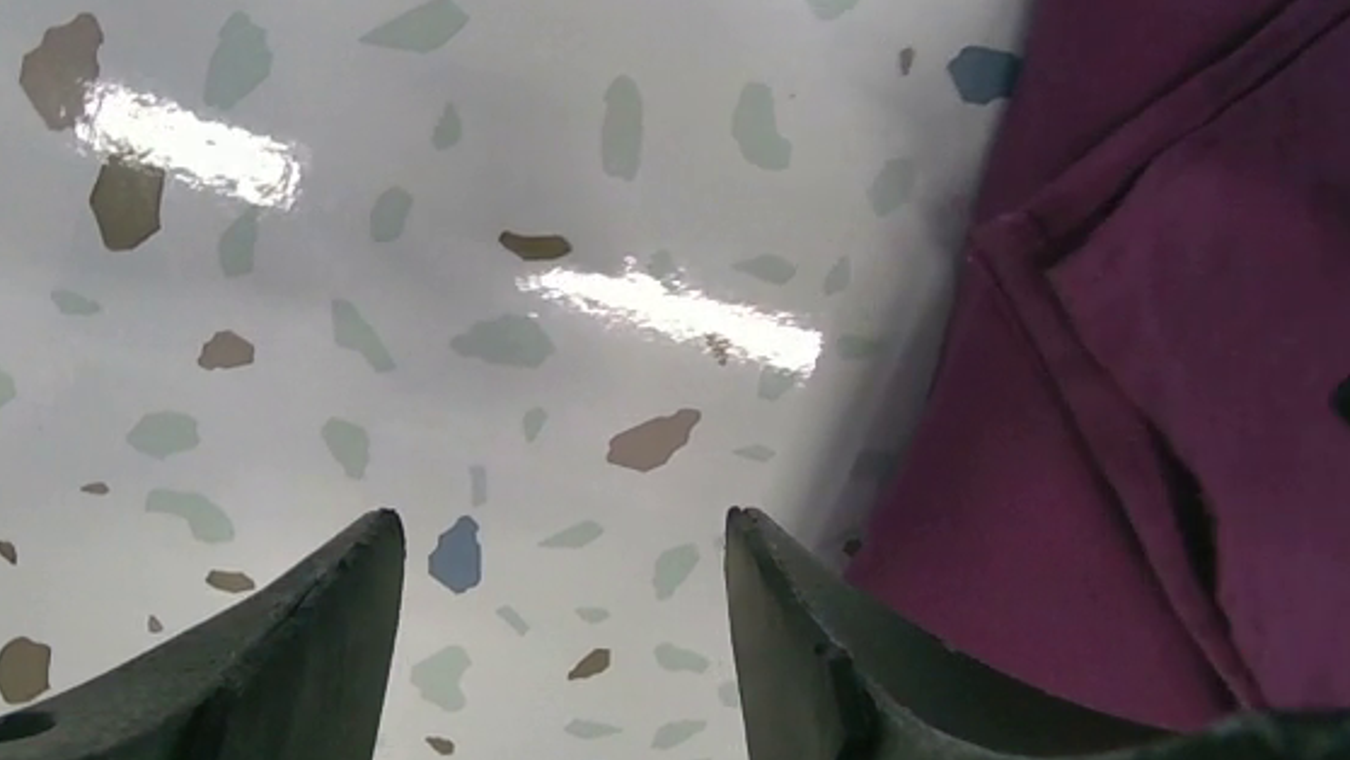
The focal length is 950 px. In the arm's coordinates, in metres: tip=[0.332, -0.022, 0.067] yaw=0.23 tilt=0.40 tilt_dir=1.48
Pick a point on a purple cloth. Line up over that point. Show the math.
Purple cloth: at (1131, 441)
Spot straight below the gripper: (540, 364)
Offset right in the picture: about 0.118 m
Offset up in the picture: about -0.009 m
Picture right, in the arm's axes = (cos(yaw), sin(yaw)) = (cos(0.23), sin(0.23)) = (0.974, 0.228)
Picture up, in the arm's axes = (-sin(yaw), cos(yaw)) = (-0.228, 0.974)
Move = offset right * picture right + offset up * picture up = 0.118 * (0.974, 0.228) + (-0.009) * (-0.228, 0.974) = (0.117, 0.018) m
Target = tip + move = (0.332, -0.022) + (0.117, 0.018) = (0.449, -0.004) m
Distance to move = sqrt(0.117^2 + 0.018^2) = 0.118 m
Already lined up (within 0.02 m)? 0.118 >= 0.02, so no
